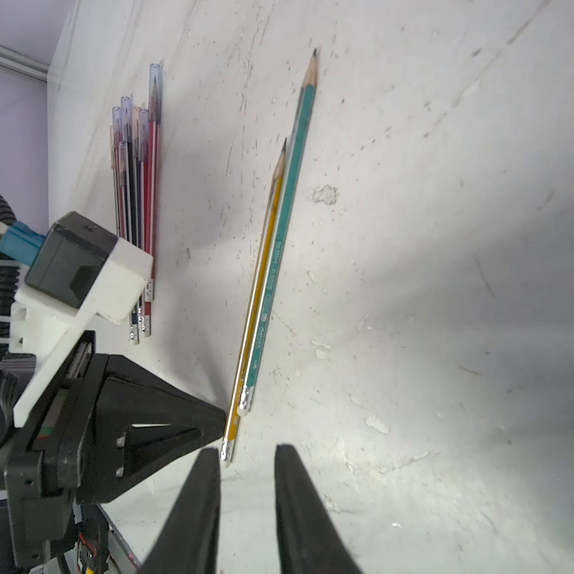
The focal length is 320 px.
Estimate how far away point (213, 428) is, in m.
0.20
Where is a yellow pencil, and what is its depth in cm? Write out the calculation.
Location: (259, 278)
Endpoints: (224, 465), (284, 141)
Size in pixels = √((284 − 224)² + (465 − 141)²) = 330 px
True size ≈ 19.0 cm
Depth = focal length × true size / size in pixels = 320 × 19.0 / 330 = 18.4 cm
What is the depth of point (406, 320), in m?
0.13
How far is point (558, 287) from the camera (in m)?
0.10
